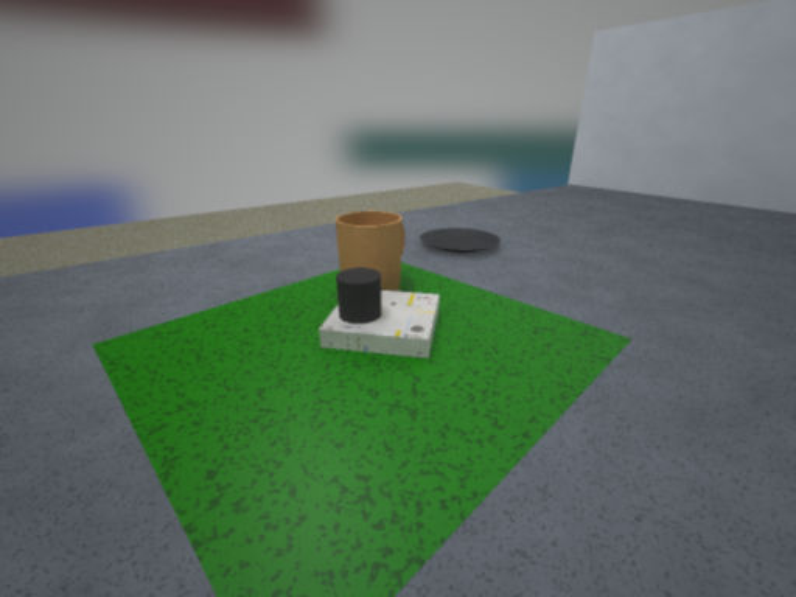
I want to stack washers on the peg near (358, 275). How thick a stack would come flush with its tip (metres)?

around 0.040 metres

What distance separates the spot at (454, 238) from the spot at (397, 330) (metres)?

around 0.367 metres

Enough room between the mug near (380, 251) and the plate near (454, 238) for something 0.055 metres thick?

yep

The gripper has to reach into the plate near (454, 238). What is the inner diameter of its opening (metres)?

around 0.128 metres

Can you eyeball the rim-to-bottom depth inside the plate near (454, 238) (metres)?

around 0.009 metres

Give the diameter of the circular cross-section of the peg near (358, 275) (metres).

around 0.042 metres

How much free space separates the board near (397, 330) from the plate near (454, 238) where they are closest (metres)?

around 0.187 metres

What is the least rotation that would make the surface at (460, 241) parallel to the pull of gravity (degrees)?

around 89 deg

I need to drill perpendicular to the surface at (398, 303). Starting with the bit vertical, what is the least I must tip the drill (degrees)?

around 0 deg

